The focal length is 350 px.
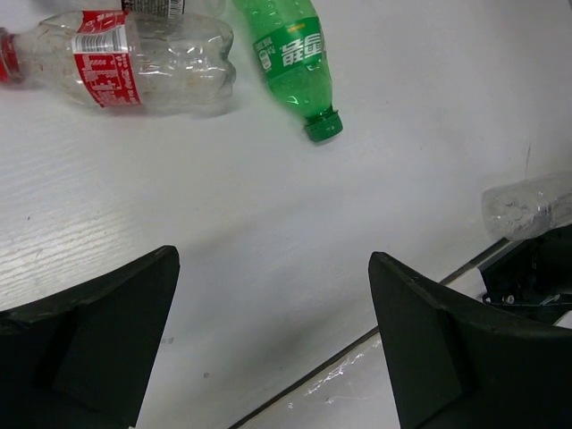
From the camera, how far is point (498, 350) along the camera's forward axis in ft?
0.20

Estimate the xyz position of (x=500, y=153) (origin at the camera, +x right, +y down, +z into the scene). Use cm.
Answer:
(26.6, -8.0, 43.2)

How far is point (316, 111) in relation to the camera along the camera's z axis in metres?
0.30

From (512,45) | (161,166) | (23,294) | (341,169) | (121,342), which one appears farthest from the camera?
(512,45)

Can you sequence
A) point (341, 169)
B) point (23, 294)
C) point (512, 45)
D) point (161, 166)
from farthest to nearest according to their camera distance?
1. point (512, 45)
2. point (341, 169)
3. point (161, 166)
4. point (23, 294)

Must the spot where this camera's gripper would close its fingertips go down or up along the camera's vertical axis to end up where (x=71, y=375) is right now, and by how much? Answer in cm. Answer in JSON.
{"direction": "down", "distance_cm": 1.8}

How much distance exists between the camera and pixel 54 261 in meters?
0.23

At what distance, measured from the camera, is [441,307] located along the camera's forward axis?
8.6 centimetres

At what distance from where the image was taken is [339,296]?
317 millimetres

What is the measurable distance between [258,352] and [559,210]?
16.19 inches

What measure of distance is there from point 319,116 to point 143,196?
0.16 m

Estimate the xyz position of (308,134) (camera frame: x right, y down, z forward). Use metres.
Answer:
(0.021, -0.075, 0.317)

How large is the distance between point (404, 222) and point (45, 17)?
1.134ft

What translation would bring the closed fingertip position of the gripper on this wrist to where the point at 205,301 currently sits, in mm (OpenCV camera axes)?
(-56, 48, 121)

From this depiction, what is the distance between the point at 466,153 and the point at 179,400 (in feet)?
1.27

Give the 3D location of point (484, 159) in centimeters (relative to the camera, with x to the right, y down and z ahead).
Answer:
(23.9, -7.0, 41.9)

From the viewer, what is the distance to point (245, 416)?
272mm

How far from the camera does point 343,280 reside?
321 millimetres

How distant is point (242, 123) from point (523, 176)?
372 millimetres

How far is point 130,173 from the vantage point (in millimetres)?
259

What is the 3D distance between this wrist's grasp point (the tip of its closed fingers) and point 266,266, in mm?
146

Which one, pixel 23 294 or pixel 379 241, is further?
pixel 379 241

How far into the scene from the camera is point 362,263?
33.1 centimetres

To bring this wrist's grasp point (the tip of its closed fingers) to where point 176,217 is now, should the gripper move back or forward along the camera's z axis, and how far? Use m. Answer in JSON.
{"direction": "forward", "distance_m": 0.119}

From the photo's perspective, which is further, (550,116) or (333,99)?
(550,116)

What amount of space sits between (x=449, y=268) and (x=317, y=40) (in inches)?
10.44

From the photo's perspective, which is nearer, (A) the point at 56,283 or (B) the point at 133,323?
(B) the point at 133,323
